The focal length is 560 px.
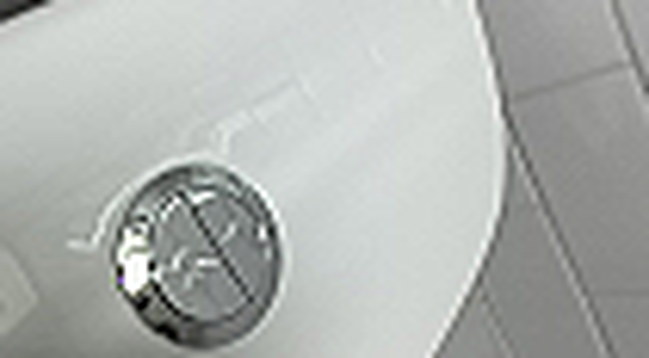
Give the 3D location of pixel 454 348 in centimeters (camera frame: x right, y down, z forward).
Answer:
(11.9, 15.8, 51.6)

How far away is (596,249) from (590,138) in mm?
81

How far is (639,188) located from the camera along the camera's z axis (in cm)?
35.2

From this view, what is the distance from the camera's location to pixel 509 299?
451mm

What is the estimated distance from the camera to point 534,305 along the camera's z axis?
1.444 feet

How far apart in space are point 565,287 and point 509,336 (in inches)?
3.11

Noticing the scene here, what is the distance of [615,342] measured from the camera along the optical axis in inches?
16.30

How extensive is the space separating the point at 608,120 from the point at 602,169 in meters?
0.032

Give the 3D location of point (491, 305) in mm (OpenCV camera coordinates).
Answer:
(136, 105, 466)

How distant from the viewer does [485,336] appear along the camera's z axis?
48.7cm

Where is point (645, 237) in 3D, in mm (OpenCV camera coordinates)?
(198, 38, 364)

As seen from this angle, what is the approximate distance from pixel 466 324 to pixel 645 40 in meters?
0.269

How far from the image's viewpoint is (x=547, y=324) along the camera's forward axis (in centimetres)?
44.2

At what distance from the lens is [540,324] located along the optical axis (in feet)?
1.459

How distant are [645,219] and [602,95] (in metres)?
0.083

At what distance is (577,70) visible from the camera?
1.120ft

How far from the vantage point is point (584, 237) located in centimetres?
38.8
